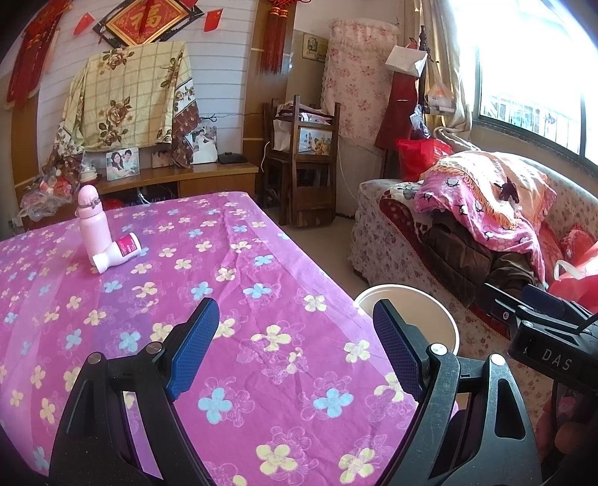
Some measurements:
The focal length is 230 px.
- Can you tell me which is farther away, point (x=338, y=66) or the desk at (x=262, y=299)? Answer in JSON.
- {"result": "point (x=338, y=66)"}
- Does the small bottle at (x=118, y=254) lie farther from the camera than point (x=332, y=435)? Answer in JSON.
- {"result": true}
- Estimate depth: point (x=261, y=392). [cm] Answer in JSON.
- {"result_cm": 21.3}
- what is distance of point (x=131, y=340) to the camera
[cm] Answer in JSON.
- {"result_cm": 23.6}
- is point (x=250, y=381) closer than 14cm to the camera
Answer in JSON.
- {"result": false}
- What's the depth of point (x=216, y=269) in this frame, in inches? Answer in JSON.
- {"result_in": 16.0}
